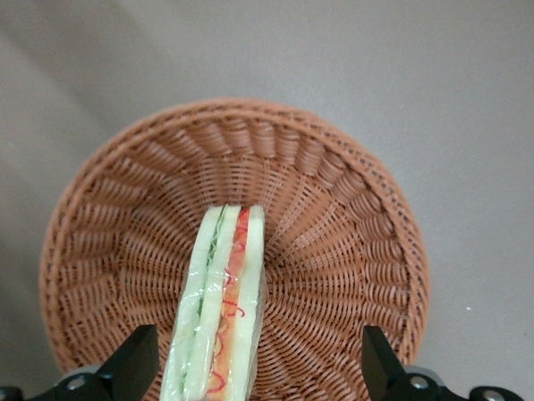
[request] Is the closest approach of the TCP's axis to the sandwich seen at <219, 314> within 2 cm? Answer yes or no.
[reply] No.
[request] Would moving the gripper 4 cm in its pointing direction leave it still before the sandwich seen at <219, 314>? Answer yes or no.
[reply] Yes.
